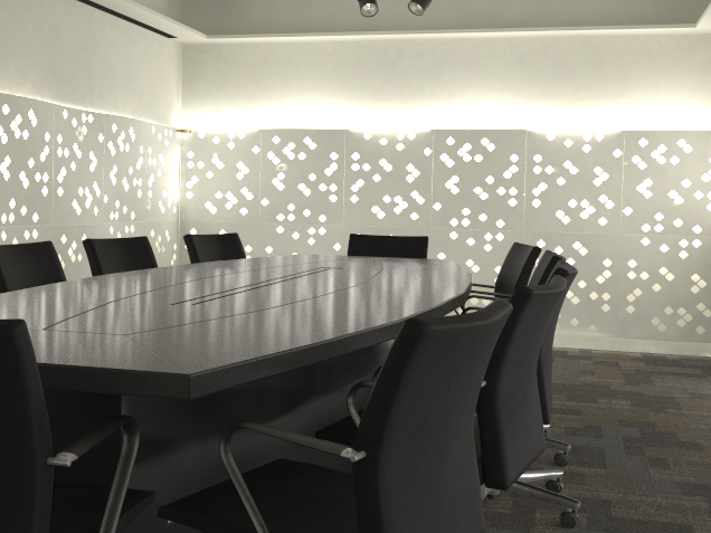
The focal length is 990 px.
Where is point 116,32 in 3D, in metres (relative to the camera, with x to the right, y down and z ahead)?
(-1.47, -1.44, 6.00)

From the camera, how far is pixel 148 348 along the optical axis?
177cm

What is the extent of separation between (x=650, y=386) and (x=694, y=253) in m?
1.33

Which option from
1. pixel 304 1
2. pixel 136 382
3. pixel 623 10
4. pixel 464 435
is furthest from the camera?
pixel 304 1

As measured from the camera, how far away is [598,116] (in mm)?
6464

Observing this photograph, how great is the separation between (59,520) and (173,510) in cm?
19

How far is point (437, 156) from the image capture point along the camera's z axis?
6551 mm

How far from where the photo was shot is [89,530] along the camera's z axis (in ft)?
5.30

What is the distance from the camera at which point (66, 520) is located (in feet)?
5.40

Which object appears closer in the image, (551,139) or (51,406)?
(51,406)

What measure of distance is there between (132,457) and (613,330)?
16.9 feet

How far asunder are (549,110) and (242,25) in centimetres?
221

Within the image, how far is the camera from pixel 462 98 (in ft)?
21.8

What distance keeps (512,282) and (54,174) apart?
2.50 meters

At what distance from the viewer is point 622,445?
13.0 ft

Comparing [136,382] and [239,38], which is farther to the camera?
[239,38]

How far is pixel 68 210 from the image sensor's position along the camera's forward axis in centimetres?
536

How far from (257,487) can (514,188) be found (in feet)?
15.9

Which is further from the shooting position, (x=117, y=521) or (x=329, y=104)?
(x=329, y=104)

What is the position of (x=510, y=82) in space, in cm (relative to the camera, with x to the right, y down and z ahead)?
(101, -121, 657)

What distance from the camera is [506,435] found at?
2216mm

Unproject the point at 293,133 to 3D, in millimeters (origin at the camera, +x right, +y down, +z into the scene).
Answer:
(-425, -909, 6731)

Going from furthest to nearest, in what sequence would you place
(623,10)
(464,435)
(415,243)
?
(623,10) > (415,243) > (464,435)
